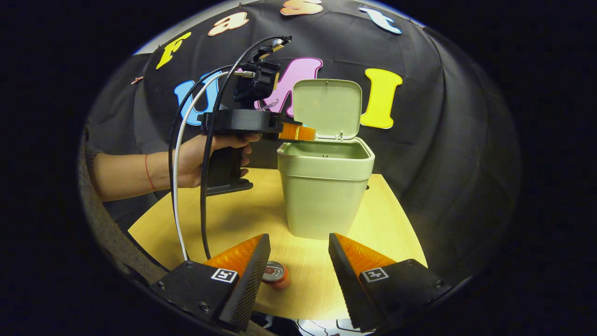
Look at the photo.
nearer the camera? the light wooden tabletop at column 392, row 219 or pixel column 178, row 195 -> the light wooden tabletop at column 392, row 219
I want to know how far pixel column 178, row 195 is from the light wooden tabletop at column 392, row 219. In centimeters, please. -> about 91.5 cm
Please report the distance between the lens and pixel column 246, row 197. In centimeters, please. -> about 56.2 cm
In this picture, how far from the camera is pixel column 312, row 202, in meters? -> about 0.307 m
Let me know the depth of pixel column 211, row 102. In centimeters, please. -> about 53.4 cm
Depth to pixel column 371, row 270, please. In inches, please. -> about 2.7 in
